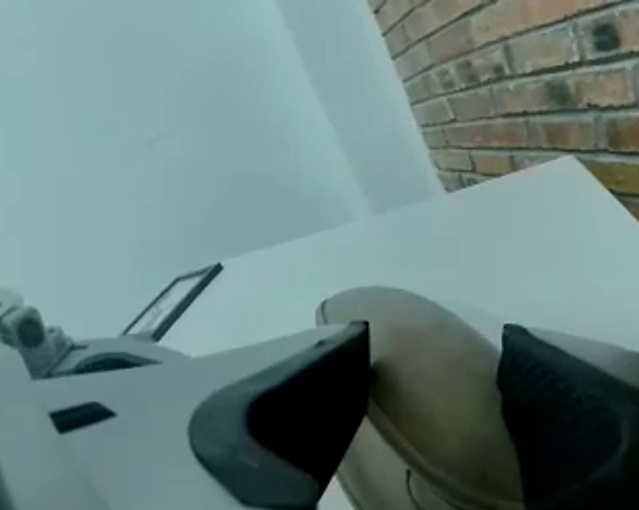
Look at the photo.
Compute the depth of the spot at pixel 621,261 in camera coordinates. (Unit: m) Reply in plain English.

The spot at pixel 621,261 has a depth from the camera of 0.160 m.

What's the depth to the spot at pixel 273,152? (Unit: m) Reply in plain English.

Relative to the camera, the spot at pixel 273,152 sits at a depth of 0.785 m.

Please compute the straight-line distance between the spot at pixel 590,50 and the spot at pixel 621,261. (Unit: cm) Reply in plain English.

The distance separating the spot at pixel 590,50 and the spot at pixel 621,261 is roughly 24.8 cm.

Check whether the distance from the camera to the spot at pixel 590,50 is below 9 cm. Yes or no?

no

